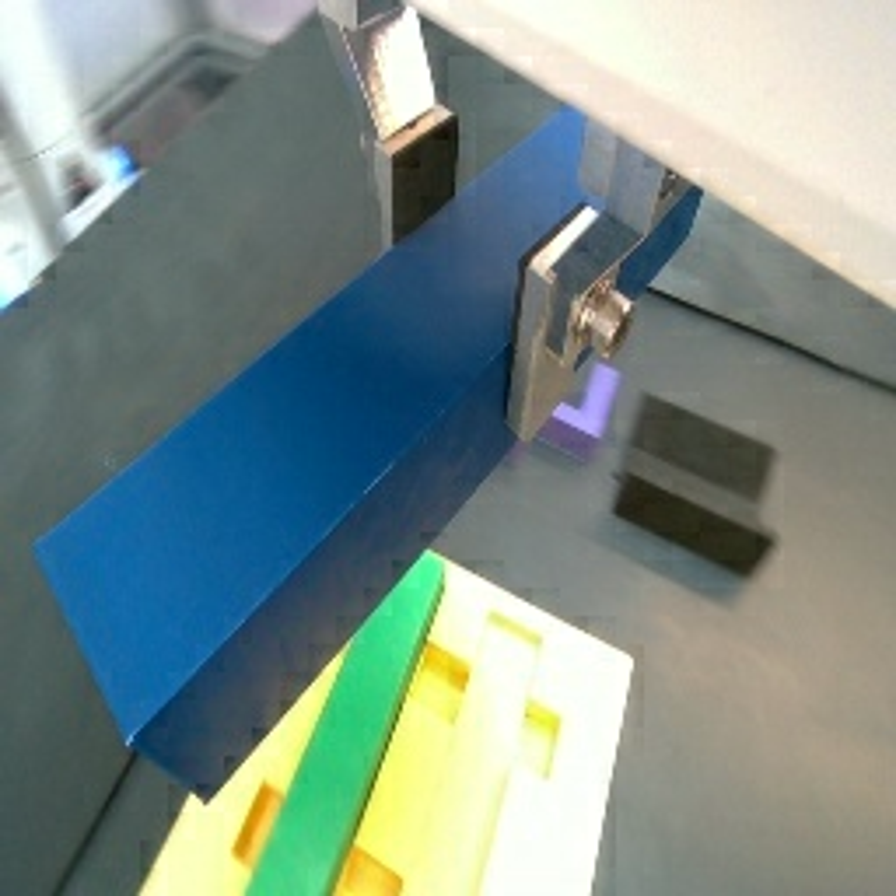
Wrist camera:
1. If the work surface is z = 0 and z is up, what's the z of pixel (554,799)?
about 5.4 cm
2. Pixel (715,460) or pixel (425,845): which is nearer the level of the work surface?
pixel (715,460)
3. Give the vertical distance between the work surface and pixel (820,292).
about 4.0 cm
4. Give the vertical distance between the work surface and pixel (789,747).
about 0.0 cm
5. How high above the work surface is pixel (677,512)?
about 3.2 cm
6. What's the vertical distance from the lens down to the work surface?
about 41.0 cm
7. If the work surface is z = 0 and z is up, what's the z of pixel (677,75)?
about 38.0 cm
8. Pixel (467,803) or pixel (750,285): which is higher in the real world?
pixel (467,803)
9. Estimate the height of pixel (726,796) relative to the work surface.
about 0.0 cm
